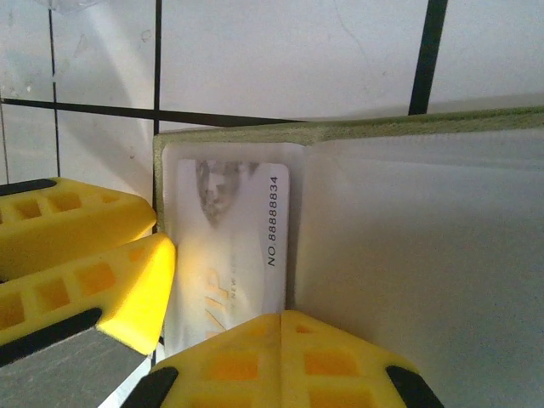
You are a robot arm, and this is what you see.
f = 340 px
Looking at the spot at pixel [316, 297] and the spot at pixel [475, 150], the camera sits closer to the spot at pixel [475, 150].
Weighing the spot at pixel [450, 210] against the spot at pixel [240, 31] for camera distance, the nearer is the spot at pixel [450, 210].
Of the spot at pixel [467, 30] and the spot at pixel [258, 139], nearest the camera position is the spot at pixel [467, 30].
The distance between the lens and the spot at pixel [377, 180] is 3.1in.
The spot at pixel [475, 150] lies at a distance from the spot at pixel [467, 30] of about 1.0in.
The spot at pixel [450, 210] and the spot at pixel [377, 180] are 0.7in apart.
